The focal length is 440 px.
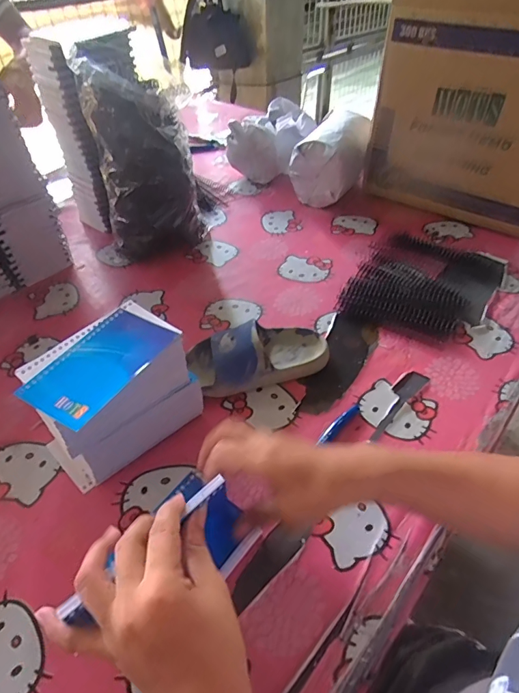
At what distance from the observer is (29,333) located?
1.979 feet

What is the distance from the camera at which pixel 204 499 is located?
1.044 ft

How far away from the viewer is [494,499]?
0.339 meters

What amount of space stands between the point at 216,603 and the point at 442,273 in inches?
22.23

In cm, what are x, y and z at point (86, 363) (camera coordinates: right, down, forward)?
(-15.8, 1.6, 39.8)

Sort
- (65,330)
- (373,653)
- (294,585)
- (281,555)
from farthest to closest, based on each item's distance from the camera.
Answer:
(65,330), (281,555), (294,585), (373,653)

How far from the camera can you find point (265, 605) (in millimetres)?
357

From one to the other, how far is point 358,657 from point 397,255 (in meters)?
0.550

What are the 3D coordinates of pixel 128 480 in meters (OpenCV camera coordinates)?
(-0.133, 0.135, 0.440)

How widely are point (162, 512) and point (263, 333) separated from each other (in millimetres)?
303

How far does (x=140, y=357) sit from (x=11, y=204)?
1.226ft

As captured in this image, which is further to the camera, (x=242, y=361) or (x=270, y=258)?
(x=270, y=258)

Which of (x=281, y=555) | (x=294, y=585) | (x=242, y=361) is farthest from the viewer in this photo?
(x=242, y=361)

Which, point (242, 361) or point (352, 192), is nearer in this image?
point (242, 361)

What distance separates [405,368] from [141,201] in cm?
45.0

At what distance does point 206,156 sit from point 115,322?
2.401ft

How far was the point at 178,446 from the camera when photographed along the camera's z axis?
46.9 cm

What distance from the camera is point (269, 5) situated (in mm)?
1952

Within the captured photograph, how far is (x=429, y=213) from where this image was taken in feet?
2.587

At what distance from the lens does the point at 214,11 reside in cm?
191.4

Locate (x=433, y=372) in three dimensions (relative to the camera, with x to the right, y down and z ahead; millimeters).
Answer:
(211, 32, 529)

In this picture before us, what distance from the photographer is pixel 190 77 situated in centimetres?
216.6

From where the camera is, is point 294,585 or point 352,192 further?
point 352,192
